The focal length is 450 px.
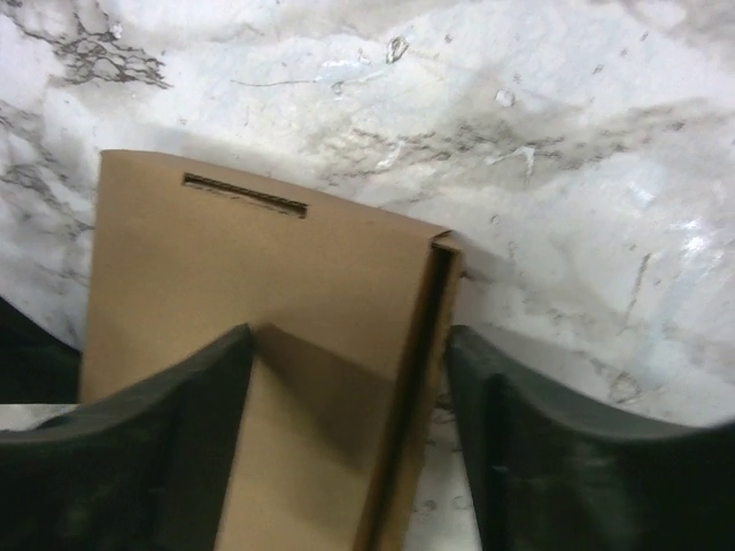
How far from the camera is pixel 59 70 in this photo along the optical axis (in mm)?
212

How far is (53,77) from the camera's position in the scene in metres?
0.21

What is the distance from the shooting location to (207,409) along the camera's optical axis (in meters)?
0.11

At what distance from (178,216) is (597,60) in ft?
0.47

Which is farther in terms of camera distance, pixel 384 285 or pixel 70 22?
pixel 70 22

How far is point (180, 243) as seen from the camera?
15.5 cm

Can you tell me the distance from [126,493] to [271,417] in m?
0.08

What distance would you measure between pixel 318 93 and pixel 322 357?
0.319 feet

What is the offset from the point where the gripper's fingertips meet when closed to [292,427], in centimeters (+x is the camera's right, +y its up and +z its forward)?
(-1.9, -3.2, 0.2)

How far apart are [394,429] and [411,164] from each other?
0.09 m

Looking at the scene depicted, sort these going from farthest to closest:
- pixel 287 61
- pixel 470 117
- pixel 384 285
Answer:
1. pixel 287 61
2. pixel 470 117
3. pixel 384 285

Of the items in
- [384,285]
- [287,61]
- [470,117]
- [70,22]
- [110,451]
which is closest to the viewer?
[110,451]

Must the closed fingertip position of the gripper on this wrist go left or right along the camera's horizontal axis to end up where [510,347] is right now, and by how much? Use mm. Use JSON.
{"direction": "right", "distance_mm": 55}

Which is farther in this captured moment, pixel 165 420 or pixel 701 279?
pixel 701 279

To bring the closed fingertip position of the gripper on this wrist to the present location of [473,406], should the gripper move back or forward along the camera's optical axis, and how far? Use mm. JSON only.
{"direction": "back", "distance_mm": 31}

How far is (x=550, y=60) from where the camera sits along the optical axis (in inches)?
5.48

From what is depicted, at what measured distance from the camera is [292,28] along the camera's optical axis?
0.17m

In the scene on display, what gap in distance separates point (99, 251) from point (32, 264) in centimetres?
10.0

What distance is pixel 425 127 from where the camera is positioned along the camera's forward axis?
0.16 metres

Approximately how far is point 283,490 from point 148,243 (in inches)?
3.90

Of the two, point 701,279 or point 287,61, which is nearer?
point 701,279

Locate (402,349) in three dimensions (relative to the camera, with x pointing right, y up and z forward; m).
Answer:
(0.009, -0.021, 0.130)

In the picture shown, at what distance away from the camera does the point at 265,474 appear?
0.514 ft

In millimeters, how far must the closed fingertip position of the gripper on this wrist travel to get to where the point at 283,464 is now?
51

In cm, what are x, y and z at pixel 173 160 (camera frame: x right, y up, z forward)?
(-7.6, 4.6, 17.4)

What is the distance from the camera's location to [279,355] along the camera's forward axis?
14.7 centimetres

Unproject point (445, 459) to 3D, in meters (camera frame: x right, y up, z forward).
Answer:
(0.028, -0.068, 0.169)
